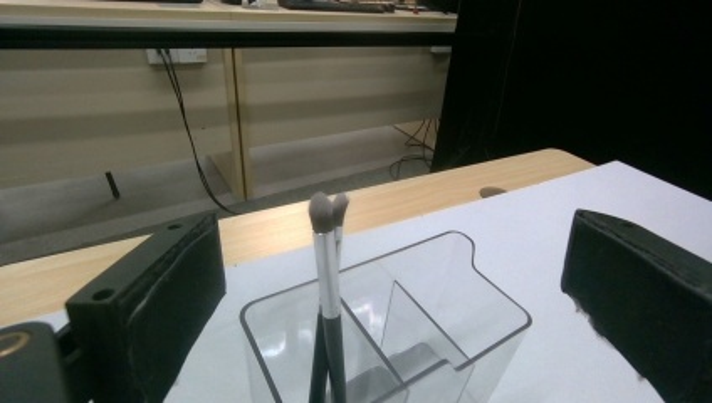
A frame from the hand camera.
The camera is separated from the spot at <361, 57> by 151 centimetres.
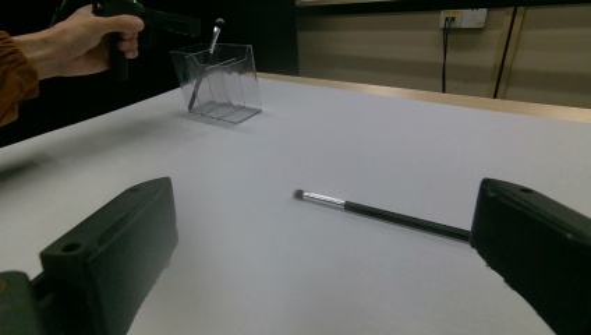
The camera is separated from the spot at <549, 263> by 7 centimetres.
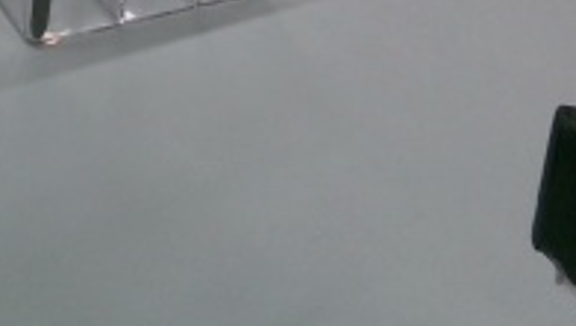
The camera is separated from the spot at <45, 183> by 20 centimetres.
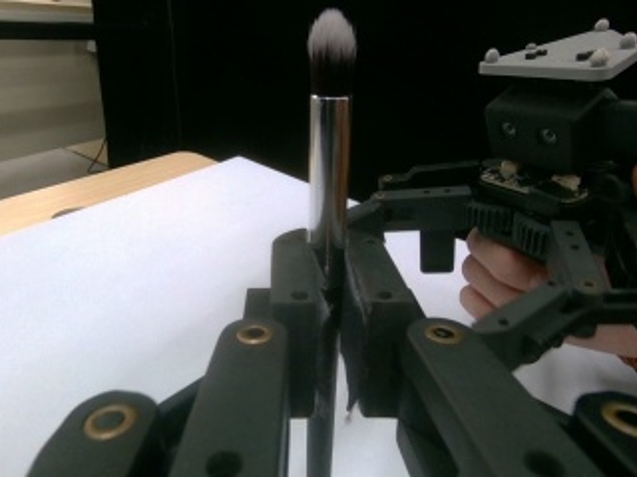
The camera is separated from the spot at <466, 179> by 24 centimetres.
